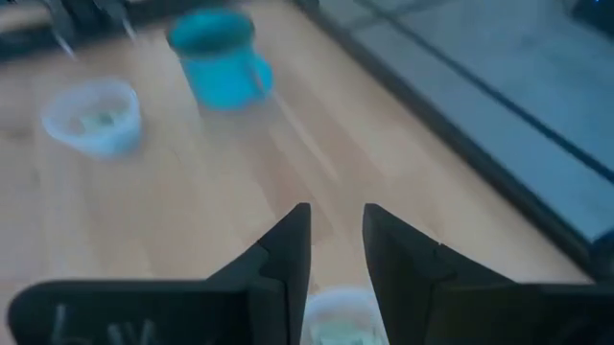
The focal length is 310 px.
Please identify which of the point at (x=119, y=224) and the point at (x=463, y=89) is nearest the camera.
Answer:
the point at (x=119, y=224)
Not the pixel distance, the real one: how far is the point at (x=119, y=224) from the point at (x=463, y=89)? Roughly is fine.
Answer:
1.91m
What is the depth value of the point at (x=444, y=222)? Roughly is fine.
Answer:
0.34m
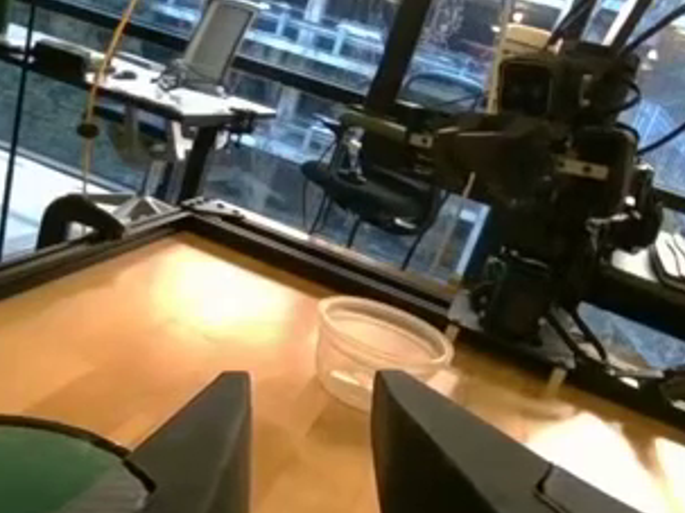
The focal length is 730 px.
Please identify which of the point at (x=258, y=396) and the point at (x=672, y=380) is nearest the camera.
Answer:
the point at (x=258, y=396)
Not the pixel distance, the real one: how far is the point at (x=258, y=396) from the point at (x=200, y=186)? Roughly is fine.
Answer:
1.81m
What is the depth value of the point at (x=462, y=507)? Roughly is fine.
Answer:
0.07m
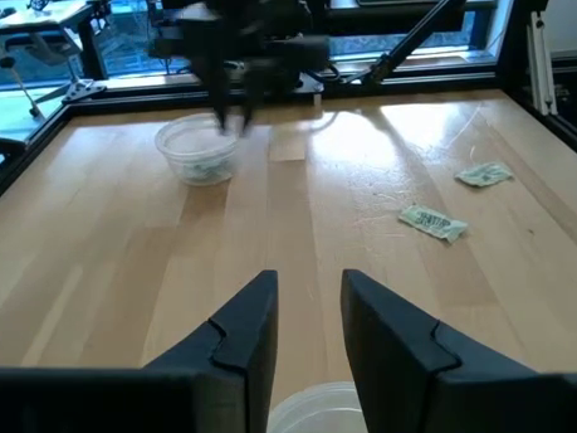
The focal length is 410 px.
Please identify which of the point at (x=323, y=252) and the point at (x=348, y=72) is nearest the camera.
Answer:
the point at (x=323, y=252)
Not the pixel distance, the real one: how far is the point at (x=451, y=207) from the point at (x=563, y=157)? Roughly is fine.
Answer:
0.18m
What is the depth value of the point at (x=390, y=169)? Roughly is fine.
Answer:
0.49m
